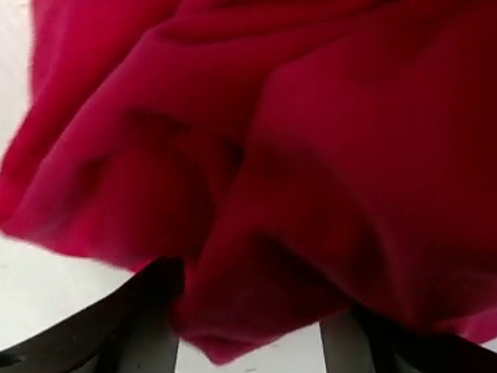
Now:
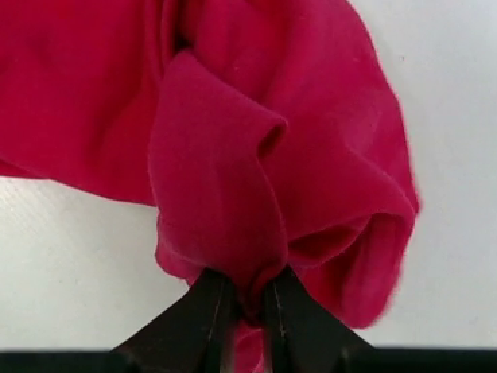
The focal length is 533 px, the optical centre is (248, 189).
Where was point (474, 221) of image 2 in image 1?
out of view
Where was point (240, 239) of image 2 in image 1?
moved
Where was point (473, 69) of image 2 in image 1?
out of view
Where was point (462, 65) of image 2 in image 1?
out of view
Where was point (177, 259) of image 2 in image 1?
moved
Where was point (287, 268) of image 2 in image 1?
on the gripper
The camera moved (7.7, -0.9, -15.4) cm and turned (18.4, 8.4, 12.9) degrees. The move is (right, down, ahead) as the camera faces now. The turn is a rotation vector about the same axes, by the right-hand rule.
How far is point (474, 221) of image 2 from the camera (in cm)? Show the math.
Match in image 1: out of view, so can't triangulate
Depth ≈ 33.3 cm
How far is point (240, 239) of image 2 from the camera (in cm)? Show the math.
Match in image 1: it moved, so can't triangulate
Depth ≈ 12.3 cm
